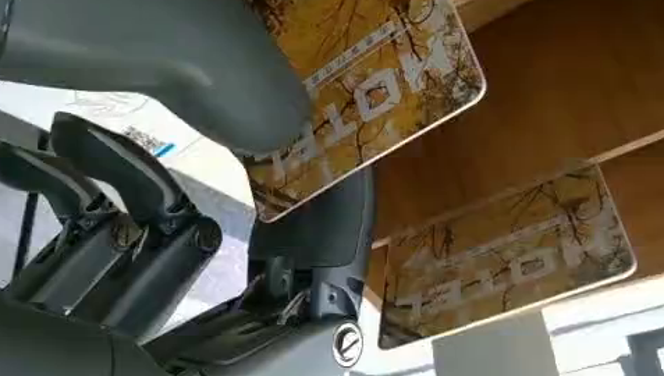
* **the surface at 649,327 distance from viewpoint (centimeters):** 309
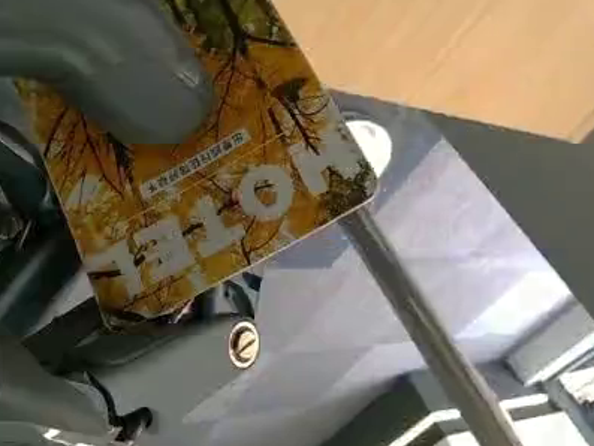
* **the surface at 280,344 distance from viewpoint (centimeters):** 231
